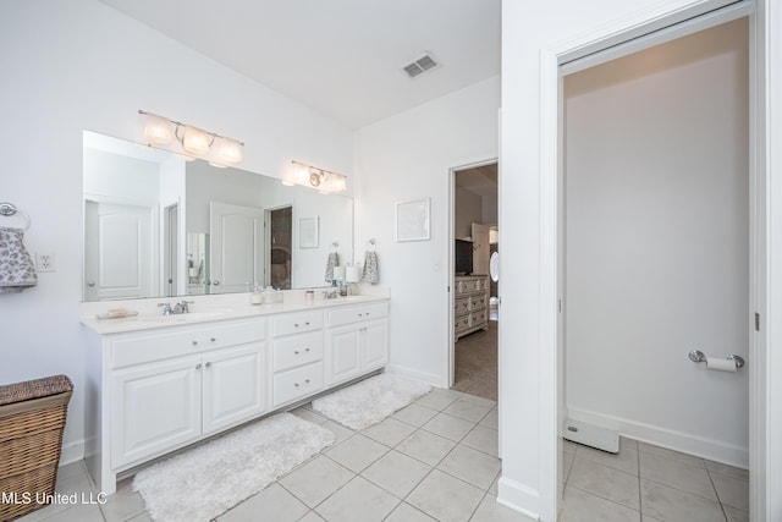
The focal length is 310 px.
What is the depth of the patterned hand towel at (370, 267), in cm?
341.2
